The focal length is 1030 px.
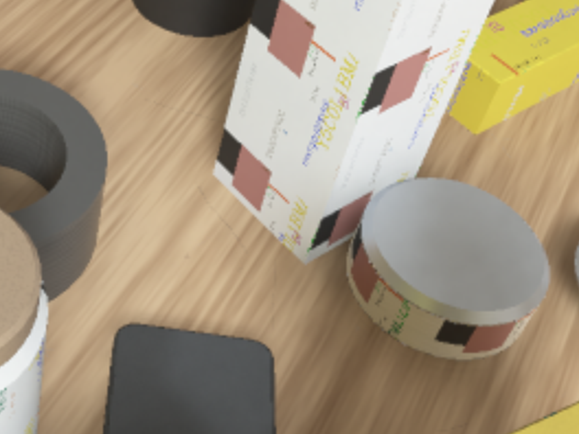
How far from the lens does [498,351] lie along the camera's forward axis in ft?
1.593

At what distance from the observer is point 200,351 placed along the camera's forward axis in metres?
0.444

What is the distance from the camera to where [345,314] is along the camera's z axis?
0.486m

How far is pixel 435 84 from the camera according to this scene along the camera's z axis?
0.460 meters

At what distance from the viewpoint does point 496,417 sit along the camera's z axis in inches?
18.45
